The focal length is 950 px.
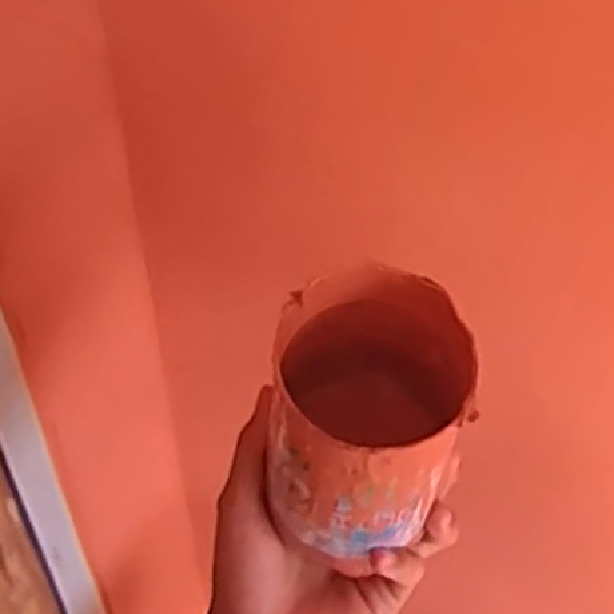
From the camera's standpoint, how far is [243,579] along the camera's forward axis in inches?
18.56

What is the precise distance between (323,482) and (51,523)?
0.443 metres

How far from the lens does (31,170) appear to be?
22.89 inches

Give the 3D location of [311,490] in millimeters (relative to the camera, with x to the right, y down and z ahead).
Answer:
(2, 76, 419)

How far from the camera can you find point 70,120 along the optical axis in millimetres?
584

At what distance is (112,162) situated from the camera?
63.9 centimetres

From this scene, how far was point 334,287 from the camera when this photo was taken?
41.4 cm

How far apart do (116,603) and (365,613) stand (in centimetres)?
52.7

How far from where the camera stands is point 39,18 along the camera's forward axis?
52.5cm

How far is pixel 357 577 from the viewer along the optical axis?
0.488 meters

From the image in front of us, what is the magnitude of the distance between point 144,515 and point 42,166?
0.442 metres

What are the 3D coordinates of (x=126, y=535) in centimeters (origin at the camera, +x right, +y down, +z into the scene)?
(-16.9, 21.0, 91.6)

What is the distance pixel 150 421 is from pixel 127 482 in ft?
0.204

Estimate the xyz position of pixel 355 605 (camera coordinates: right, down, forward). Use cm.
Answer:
(2.3, 14.1, 48.3)

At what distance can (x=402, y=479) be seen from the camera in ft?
1.306

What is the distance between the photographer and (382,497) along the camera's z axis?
0.403 m

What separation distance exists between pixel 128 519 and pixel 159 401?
5.00 inches
